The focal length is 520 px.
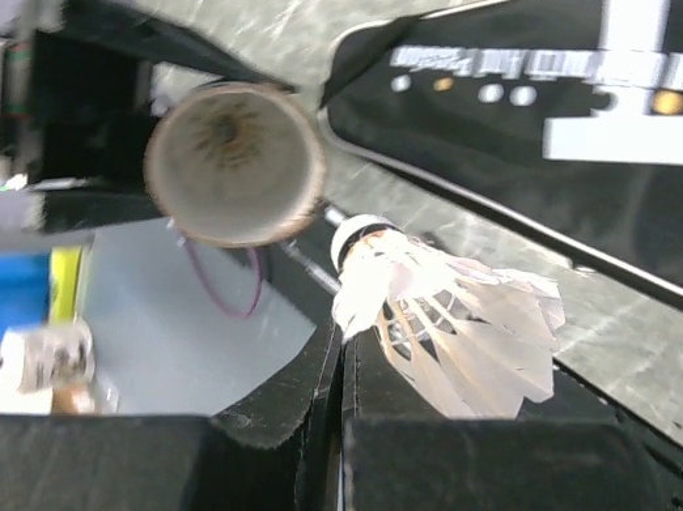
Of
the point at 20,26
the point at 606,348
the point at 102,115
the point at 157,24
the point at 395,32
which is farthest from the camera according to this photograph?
the point at 395,32

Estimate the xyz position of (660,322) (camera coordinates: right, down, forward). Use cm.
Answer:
(20.2, 4.2, 31.4)

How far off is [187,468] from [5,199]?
885 mm

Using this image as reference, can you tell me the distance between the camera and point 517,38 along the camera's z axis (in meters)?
0.325

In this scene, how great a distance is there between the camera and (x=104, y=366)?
0.890 meters

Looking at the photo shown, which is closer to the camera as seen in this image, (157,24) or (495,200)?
(157,24)

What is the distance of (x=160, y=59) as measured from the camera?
24.9 centimetres

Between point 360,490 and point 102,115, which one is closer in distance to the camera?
point 360,490

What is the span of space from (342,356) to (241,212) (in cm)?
12.8

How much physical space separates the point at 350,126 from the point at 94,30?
0.237 m

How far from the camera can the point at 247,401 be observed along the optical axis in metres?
0.084

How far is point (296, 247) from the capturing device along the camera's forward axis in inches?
20.93

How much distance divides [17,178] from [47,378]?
0.736 m

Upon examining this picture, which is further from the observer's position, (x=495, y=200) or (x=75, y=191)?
(x=495, y=200)

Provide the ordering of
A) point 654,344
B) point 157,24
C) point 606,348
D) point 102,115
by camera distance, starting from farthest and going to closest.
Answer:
point 606,348
point 654,344
point 102,115
point 157,24

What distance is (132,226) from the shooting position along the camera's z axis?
76.6 cm

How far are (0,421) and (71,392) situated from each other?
3.487 ft

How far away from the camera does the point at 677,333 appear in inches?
12.11

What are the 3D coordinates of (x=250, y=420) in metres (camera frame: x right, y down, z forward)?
(-0.013, 0.024, 0.075)

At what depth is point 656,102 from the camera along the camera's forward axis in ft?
0.888

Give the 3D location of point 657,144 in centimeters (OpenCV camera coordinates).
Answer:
(17.3, -6.1, 27.2)

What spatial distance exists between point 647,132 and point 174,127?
246mm

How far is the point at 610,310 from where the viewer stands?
334mm
